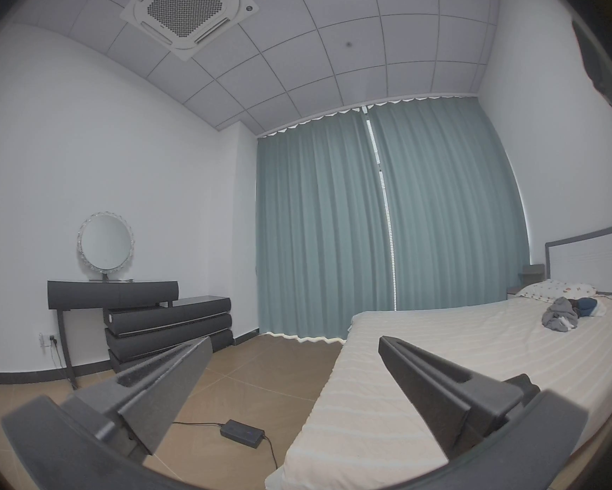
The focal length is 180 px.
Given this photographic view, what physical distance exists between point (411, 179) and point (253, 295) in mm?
2323

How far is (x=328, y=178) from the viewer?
7.031 feet

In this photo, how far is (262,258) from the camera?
2340 mm

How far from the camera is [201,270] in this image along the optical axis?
1945 mm

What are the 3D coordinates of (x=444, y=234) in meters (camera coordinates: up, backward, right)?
(0.122, -1.622, 1.416)

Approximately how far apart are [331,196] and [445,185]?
1.289 m

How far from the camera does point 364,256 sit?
190.0 cm

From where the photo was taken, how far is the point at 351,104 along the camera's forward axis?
6.786ft

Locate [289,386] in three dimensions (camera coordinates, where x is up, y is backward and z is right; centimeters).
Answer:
(-100.9, -108.7, -10.2)

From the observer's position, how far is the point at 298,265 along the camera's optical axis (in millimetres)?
2157

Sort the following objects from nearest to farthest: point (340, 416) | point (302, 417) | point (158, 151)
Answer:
point (340, 416)
point (302, 417)
point (158, 151)

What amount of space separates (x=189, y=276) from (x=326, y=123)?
102.56 inches

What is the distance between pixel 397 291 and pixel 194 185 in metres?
2.585

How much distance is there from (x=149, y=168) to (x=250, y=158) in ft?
4.561

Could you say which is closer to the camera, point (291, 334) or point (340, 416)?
point (340, 416)

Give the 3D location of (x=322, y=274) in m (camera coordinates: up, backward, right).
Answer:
(-0.338, -2.048, 0.189)

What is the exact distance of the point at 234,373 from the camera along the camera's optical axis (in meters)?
1.212

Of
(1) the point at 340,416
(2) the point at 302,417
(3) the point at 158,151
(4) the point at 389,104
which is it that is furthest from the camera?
(4) the point at 389,104

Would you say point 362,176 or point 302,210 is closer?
point 362,176

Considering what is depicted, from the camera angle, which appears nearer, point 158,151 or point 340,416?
point 340,416

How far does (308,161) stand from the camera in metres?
2.275

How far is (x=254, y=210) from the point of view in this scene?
8.028 ft

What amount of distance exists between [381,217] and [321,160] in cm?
103.9
